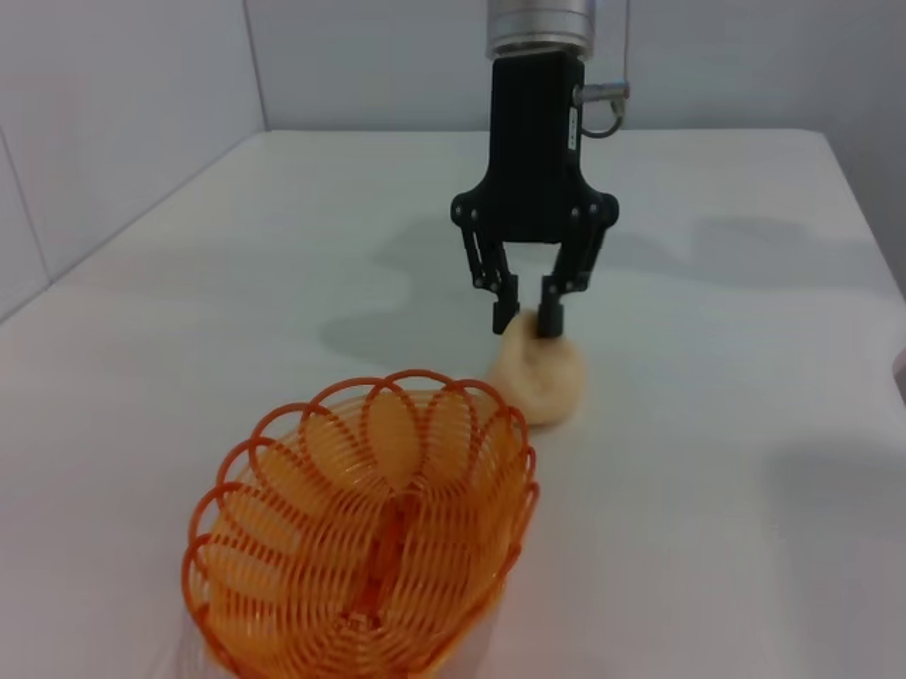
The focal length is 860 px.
How much jaw opening does the pastry require? Tell me briefly.
=> Measured across, the pastry comes to 2.0 inches.
